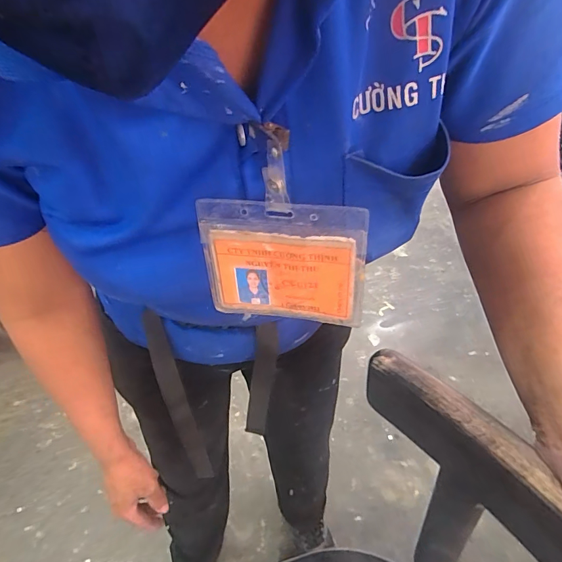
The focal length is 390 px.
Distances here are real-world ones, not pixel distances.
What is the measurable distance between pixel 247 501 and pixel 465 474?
929 mm

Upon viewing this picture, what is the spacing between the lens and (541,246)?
269mm

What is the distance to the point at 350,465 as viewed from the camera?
1.114 metres

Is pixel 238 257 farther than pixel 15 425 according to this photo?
No

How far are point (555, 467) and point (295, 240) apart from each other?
192 millimetres

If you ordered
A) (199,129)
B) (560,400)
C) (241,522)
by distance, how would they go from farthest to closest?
1. (241,522)
2. (560,400)
3. (199,129)

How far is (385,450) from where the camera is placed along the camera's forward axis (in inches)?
45.01

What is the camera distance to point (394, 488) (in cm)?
104.2

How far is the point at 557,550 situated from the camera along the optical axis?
0.721ft

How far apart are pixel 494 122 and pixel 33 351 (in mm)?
405

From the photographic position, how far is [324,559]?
474 mm

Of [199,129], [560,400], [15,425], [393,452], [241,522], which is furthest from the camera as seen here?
[15,425]

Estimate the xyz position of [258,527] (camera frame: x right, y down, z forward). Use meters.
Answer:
(-0.058, 0.634, 0.994)

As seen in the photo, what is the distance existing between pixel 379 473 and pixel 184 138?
112.7 centimetres

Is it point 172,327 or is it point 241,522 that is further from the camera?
point 241,522

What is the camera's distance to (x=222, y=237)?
23.8 centimetres

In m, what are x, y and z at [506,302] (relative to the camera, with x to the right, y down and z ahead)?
(0.163, 0.015, 0.280)

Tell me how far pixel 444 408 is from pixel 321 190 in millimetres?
167

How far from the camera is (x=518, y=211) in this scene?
0.285m

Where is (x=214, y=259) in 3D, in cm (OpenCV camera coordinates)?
(-4.3, -1.4, 24.9)

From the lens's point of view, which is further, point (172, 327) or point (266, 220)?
point (172, 327)

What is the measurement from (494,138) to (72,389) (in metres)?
0.420

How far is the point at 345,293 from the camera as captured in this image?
240 millimetres
